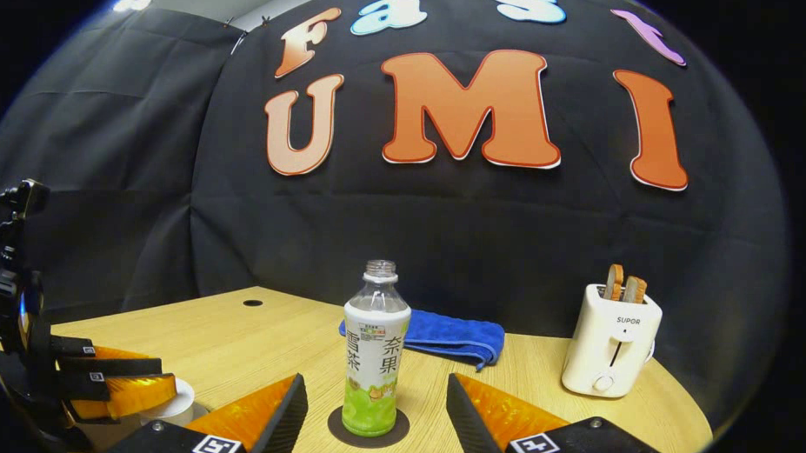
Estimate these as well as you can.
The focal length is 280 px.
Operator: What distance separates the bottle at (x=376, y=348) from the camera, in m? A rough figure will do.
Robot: 0.21 meters
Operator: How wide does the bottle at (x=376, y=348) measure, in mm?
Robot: 45 millimeters
